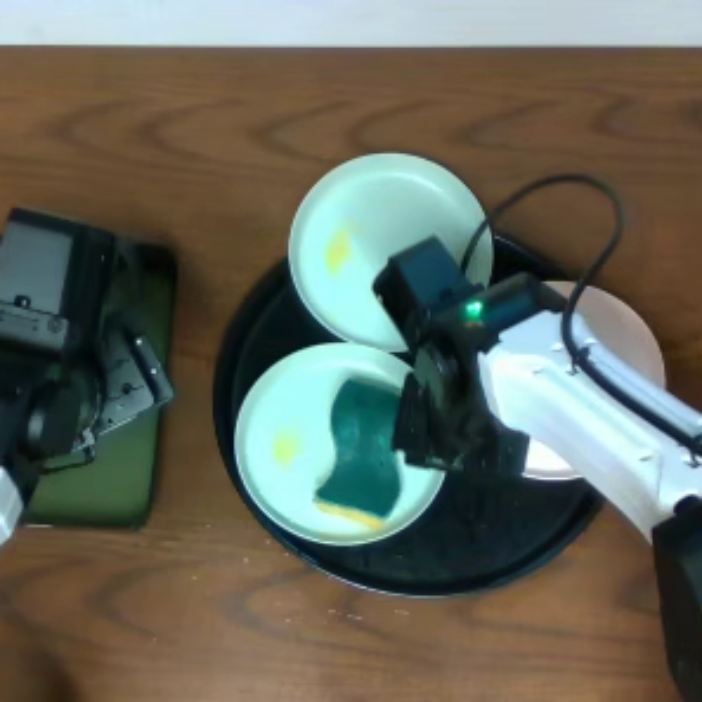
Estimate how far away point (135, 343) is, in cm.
67.9
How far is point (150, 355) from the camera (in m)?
0.680
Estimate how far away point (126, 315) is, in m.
0.685
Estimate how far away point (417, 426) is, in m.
0.819
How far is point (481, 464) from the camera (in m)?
0.806
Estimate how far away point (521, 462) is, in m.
0.805
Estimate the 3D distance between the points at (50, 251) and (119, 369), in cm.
14.0
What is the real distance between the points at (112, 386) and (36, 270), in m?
0.140
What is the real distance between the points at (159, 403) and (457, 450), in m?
0.239
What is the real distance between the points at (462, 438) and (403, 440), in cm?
5.8
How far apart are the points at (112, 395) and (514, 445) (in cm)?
31.6
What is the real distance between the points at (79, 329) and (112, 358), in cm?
10.0
